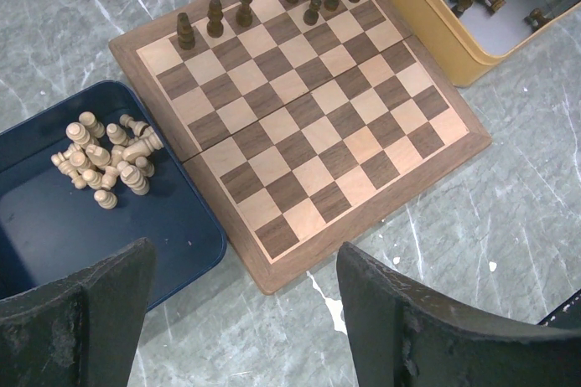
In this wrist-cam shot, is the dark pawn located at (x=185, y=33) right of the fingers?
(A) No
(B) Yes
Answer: (A) No
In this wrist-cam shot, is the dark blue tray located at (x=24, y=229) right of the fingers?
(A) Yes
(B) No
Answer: (B) No
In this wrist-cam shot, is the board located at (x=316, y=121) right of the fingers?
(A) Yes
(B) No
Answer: (A) Yes
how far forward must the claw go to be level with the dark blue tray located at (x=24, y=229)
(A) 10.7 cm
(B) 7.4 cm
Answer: (A) 10.7 cm
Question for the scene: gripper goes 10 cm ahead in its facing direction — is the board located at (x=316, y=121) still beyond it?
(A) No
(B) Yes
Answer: (B) Yes
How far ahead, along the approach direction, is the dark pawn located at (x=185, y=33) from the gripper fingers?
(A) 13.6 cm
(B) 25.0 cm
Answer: (B) 25.0 cm
